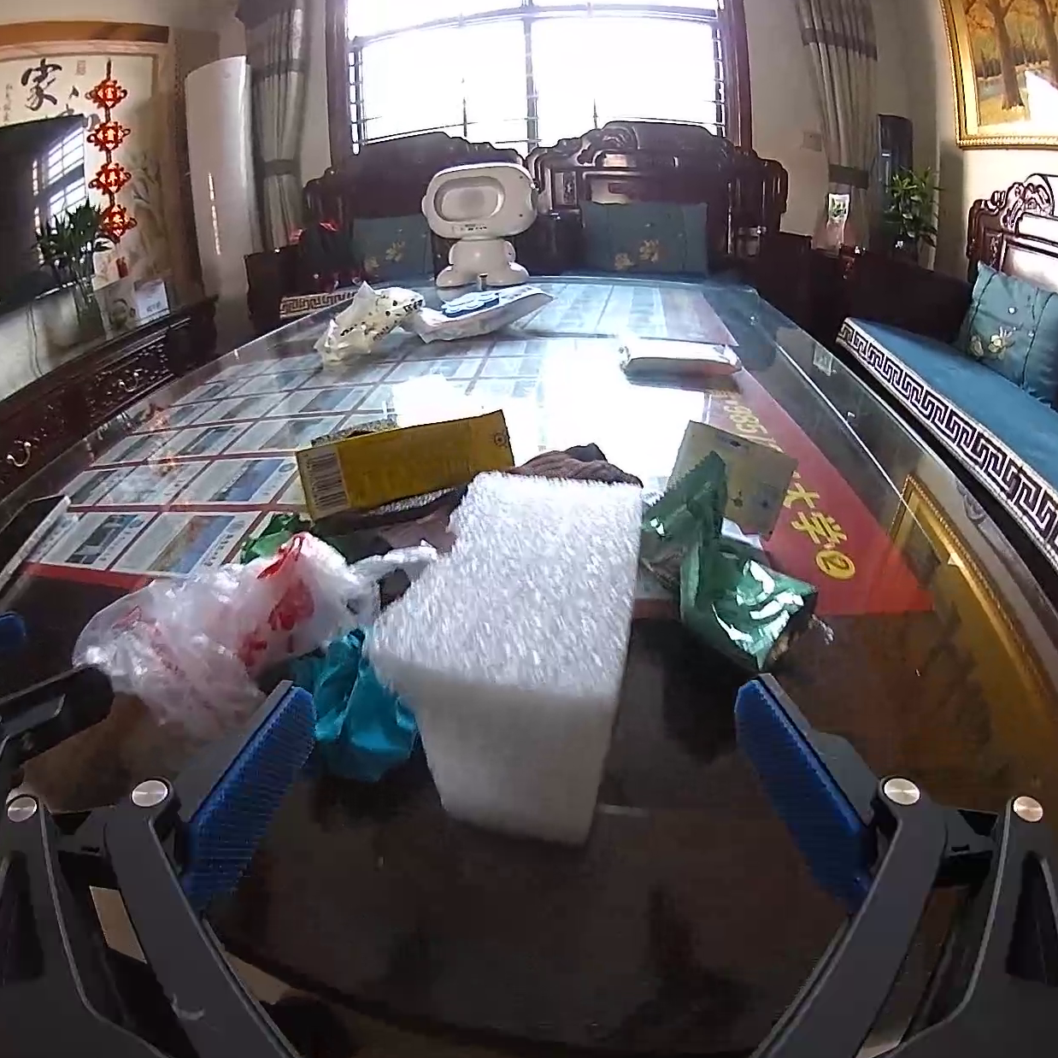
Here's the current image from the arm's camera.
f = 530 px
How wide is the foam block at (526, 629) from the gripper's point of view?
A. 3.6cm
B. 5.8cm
B
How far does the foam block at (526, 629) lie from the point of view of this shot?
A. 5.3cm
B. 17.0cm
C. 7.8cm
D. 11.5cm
D
